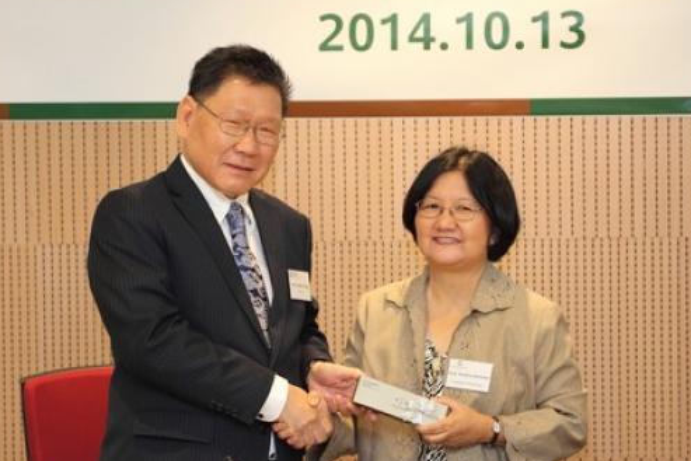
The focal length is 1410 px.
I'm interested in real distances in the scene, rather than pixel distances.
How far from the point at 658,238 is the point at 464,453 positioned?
1.92 metres

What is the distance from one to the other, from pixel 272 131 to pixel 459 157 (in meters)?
0.63

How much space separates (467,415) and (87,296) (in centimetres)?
230

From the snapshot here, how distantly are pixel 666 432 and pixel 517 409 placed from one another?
5.71 ft

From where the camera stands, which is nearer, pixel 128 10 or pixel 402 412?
pixel 402 412

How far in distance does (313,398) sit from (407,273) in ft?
6.56

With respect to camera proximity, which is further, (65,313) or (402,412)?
(65,313)

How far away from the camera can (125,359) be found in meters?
3.72

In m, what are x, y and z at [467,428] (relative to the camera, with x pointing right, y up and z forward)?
(0.33, -0.54, 3.87)

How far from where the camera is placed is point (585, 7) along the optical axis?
5.49 metres

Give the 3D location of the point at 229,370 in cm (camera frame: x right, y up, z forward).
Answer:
(-30, -36, 363)

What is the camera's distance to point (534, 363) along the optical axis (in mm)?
4105

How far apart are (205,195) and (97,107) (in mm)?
1849

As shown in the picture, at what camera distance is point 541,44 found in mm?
5490

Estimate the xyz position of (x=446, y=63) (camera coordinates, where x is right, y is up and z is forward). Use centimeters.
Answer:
(39, 65, 552)

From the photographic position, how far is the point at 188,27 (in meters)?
5.52

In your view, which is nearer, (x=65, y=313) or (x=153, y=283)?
(x=153, y=283)

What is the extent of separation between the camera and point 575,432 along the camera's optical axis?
4.06m

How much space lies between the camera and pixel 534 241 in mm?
5632

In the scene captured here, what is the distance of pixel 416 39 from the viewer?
550 cm

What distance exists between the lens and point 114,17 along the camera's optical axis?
554 cm
